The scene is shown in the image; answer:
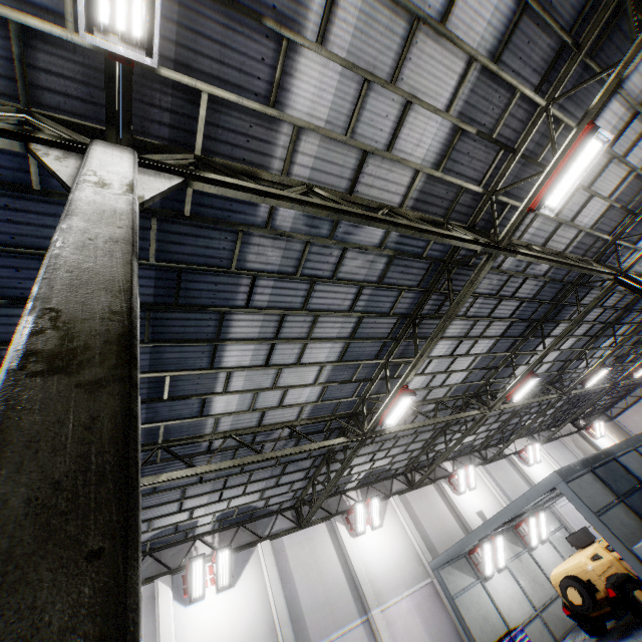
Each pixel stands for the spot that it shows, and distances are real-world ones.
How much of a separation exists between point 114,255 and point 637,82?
11.5 m

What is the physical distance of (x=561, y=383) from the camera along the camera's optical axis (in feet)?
70.8

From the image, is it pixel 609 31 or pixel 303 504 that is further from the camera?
pixel 303 504

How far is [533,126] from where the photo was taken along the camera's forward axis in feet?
22.8

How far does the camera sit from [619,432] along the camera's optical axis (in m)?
33.4

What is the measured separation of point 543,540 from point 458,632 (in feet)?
22.2

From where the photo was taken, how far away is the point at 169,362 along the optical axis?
7.31 m

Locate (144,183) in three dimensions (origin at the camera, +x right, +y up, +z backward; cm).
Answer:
(-189, 148, -345)

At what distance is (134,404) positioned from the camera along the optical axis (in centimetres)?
125

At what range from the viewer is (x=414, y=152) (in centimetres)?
638

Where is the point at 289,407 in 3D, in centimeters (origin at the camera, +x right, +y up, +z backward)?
(-102, -279, -1033)

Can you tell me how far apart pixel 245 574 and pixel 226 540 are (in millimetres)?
1570

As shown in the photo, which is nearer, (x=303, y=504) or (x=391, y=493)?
(x=303, y=504)

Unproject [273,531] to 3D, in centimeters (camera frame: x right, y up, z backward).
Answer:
(-225, -992, -1516)

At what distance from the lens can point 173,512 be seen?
38.9 ft

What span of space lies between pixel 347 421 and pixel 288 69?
36.2 ft

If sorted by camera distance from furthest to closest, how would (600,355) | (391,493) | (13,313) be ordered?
(600,355)
(391,493)
(13,313)

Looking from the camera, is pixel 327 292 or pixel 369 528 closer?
pixel 327 292

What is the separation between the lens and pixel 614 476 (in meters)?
11.4

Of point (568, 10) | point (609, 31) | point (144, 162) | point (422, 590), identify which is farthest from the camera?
point (422, 590)

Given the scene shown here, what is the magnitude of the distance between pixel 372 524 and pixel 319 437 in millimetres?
7603

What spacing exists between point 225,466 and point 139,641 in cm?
910

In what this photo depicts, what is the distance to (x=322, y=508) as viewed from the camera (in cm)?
1675
